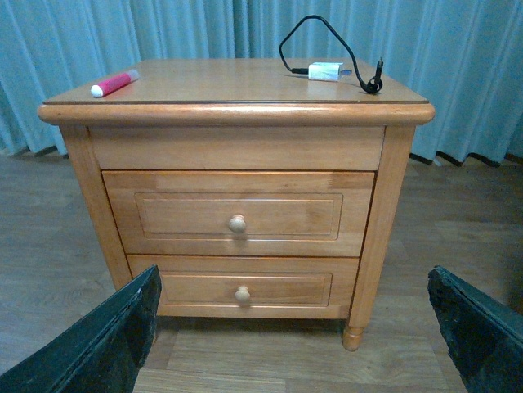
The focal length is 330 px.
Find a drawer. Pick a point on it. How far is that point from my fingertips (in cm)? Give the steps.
Where the fingertips would meet: at (287, 273), depth ~ 10.0 cm
Drawer: at (202, 213), depth ~ 47.1 cm
Ahead = object depth - fingertip depth = 47.1 - 10.0 = 37.1 cm
Right of the fingertips ~ -9.4 cm
Down from the fingertips ~ -0.4 cm
Distance = sqrt(ahead**2 + right**2 + down**2) = sqrt(37.1**2 + (-9.4)**2 + (-0.4)**2) = 38.3 cm
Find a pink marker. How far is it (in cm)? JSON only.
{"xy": [113, 83], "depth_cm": 44.2}
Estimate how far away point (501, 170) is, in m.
1.319
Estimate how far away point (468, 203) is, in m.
1.106
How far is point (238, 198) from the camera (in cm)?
45.5
